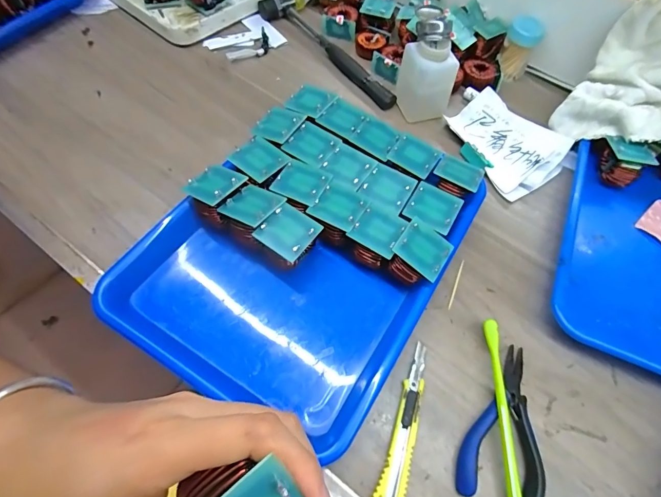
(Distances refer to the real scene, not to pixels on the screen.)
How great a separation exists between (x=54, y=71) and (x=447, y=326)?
584mm

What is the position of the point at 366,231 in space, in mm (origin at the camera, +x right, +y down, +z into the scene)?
(35, -16, 351)

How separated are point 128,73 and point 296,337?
0.43m

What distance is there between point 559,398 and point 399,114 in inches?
14.75

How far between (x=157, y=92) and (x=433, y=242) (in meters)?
0.41

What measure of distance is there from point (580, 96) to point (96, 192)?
574 mm

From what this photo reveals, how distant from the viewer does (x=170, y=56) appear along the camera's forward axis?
54.8 centimetres

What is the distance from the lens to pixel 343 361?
335 mm

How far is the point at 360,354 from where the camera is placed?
33.6 cm

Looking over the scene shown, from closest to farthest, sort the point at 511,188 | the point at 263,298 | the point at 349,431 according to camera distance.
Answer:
the point at 349,431 → the point at 263,298 → the point at 511,188

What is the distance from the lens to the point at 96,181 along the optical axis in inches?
16.94

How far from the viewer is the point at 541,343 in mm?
345

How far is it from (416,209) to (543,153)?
19.7 cm

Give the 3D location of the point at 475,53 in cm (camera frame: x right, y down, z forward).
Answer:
(21.2, -28.4, 52.7)

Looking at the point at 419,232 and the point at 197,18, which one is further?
the point at 197,18

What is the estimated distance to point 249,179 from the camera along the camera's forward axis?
37.8cm

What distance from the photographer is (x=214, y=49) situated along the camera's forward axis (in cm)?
55.6

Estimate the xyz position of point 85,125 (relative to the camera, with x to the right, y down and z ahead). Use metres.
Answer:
(-0.288, -0.147, 0.472)

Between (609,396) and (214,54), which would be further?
(214,54)

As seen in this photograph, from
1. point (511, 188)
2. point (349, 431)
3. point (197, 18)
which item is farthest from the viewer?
point (197, 18)

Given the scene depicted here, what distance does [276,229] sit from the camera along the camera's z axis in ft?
1.15

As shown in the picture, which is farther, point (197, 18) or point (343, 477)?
point (197, 18)

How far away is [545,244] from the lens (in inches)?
15.90
